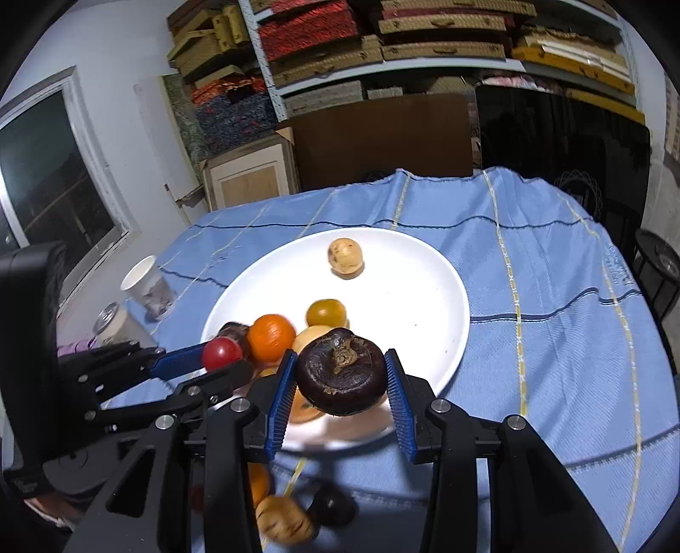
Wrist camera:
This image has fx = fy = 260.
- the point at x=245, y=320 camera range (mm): 278
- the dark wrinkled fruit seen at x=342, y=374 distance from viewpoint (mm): 105
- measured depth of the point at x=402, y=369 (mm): 100
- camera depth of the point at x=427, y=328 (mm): 221
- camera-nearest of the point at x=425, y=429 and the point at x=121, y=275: point at x=425, y=429
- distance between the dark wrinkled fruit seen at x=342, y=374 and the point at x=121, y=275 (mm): 1467
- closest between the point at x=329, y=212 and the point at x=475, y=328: point at x=475, y=328
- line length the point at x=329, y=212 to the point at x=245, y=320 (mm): 254
